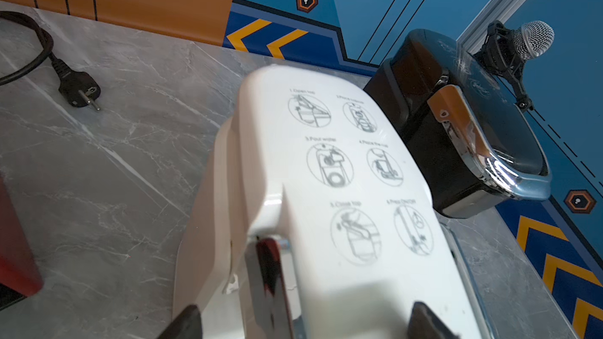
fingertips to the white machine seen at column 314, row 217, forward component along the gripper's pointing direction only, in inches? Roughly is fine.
1 inch
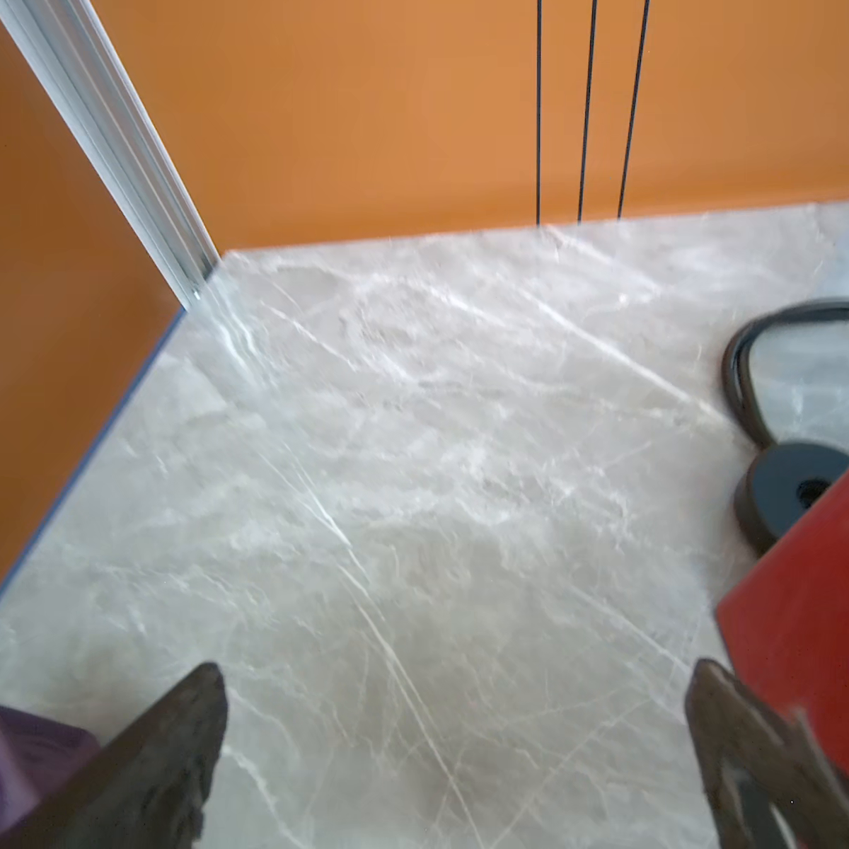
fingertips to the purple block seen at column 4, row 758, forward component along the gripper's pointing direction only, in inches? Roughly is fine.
1 inch
